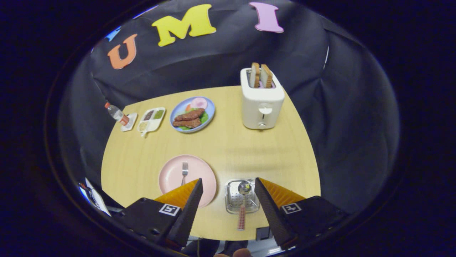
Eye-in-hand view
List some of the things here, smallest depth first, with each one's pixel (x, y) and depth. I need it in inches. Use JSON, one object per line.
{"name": "clear square dish", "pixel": [233, 199], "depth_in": 10.7}
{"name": "white toaster", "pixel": [261, 106], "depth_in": 11.9}
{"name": "bread slice", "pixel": [266, 76], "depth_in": 12.3}
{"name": "bread slice", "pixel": [254, 79], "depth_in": 12.6}
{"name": "pink plate", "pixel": [170, 176], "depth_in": 12.7}
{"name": "metal fork", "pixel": [185, 168], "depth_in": 13.4}
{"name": "brown grilled meat", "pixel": [193, 123], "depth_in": 16.2}
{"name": "brown grilled meat", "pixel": [192, 115], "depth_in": 16.9}
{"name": "blue plate", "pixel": [179, 109], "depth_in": 19.1}

